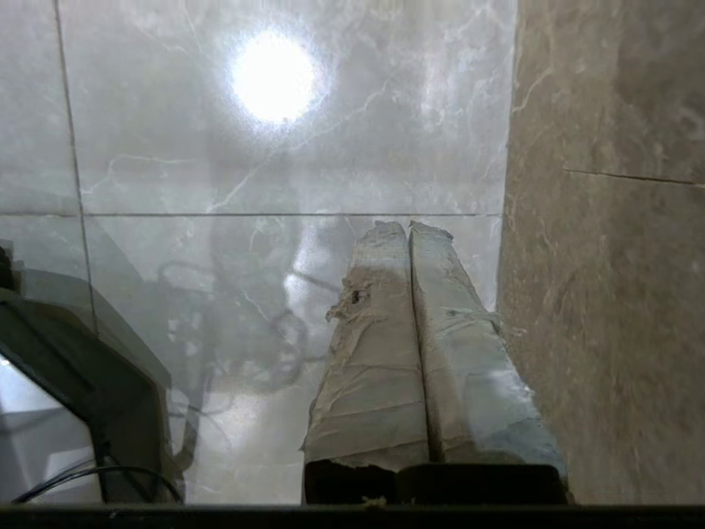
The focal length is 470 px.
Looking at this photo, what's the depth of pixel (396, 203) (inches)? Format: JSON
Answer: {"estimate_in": 24.0}
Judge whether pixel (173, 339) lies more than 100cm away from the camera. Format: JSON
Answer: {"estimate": false}
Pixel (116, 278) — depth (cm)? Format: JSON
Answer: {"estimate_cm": 60.3}
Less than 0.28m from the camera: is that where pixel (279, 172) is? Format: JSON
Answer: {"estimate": false}
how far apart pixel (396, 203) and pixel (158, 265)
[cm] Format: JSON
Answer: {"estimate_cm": 31.1}
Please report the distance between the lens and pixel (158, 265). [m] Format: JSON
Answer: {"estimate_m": 0.603}
